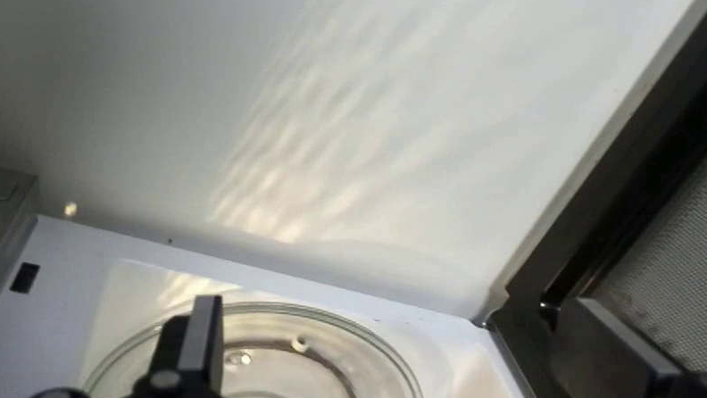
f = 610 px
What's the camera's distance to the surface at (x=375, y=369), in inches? 17.8 inches
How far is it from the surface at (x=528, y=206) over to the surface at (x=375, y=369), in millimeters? 163 millimeters
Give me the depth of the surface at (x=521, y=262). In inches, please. 18.9 inches
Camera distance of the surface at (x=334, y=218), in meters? 0.440 meters
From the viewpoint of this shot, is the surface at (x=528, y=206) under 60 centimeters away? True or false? true
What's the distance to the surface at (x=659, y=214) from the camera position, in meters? 0.406 meters
